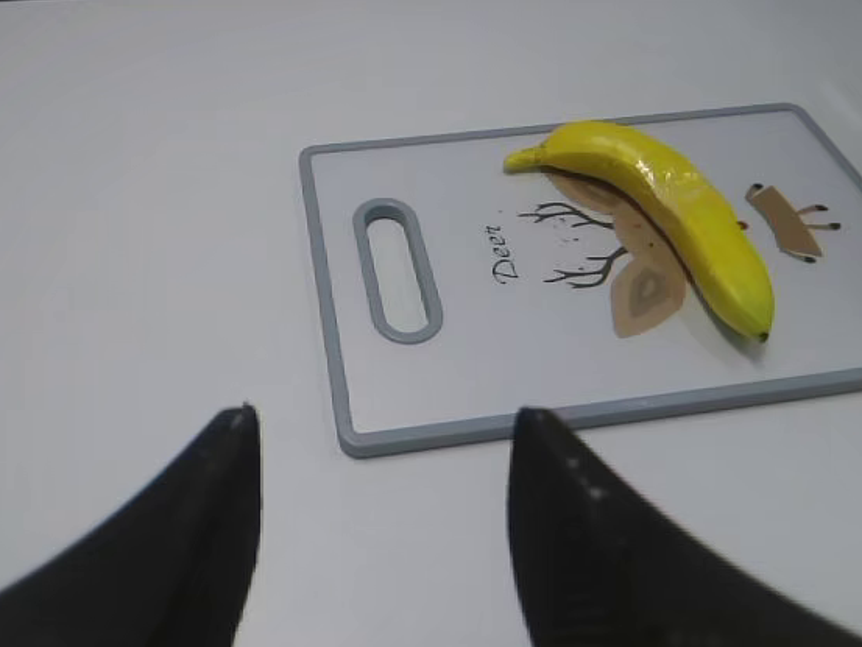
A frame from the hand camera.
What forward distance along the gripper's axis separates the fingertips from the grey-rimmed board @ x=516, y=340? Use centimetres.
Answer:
~27.8cm
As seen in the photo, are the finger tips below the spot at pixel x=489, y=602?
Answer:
no
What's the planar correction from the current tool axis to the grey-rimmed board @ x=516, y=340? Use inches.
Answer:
right: 3.0in, then down: 4.5in
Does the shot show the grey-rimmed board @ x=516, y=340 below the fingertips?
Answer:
no
